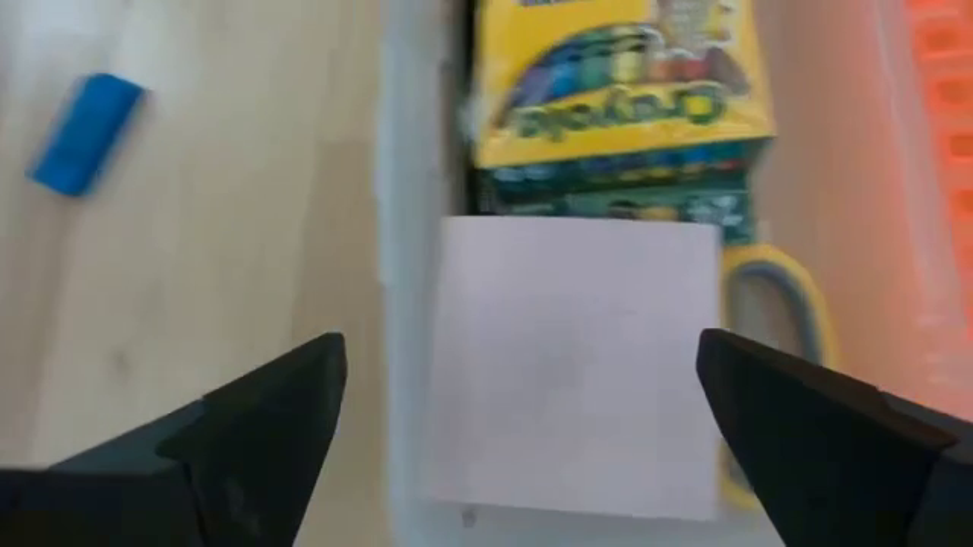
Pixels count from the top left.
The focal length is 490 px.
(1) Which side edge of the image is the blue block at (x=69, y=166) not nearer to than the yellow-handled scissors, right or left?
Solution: Right
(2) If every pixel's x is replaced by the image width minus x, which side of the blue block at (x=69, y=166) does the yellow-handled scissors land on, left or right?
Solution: Left
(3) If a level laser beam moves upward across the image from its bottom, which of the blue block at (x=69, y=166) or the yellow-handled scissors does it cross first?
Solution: The yellow-handled scissors
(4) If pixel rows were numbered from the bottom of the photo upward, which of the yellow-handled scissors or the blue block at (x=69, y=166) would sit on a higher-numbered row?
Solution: The blue block
